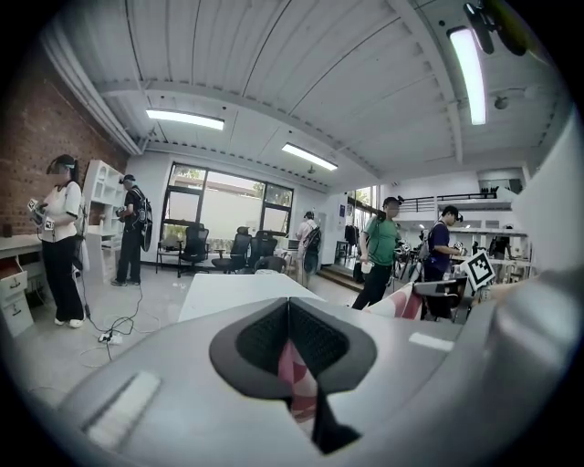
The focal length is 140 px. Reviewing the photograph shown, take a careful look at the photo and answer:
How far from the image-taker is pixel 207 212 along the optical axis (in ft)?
10.684

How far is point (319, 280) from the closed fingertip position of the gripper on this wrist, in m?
3.723

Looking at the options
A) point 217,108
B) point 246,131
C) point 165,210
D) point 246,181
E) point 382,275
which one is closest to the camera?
point 382,275

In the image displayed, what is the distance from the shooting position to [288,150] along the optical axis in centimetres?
218.1

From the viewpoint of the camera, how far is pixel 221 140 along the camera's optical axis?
8.088 feet

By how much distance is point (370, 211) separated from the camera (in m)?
6.762

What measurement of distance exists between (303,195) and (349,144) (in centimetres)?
237.8

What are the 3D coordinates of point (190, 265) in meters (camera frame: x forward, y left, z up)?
(2.657, 2.183, -0.806)

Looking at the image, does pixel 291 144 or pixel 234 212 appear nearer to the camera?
pixel 291 144

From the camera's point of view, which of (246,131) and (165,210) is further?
(165,210)

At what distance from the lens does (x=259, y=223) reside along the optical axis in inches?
155.69

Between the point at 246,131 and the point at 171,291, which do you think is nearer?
the point at 171,291

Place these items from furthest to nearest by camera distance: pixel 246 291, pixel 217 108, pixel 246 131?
pixel 246 131, pixel 217 108, pixel 246 291

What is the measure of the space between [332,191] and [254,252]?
11.557ft

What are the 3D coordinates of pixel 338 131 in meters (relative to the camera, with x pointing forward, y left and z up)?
(1.991, -0.860, 1.688)

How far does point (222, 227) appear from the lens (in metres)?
3.456

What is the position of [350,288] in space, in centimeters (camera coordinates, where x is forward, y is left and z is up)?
(293.7, -148.4, -138.9)

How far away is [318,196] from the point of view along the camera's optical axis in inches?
185.73

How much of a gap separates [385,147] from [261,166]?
297.2 centimetres

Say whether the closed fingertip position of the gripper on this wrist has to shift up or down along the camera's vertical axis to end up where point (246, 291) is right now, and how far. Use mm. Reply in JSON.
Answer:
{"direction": "down", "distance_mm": 303}

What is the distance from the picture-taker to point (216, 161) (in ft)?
10.222

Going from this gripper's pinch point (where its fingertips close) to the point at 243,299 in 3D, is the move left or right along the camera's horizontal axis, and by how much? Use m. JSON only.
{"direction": "left", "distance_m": 0.236}

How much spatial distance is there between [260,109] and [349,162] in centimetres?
214.4

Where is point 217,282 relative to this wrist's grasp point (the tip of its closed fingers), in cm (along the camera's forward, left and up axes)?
(67.5, 45.2, -27.8)

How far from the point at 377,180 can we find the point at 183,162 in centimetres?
505.8

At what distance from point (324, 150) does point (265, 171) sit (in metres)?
1.725

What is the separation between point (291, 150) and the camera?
7.182ft
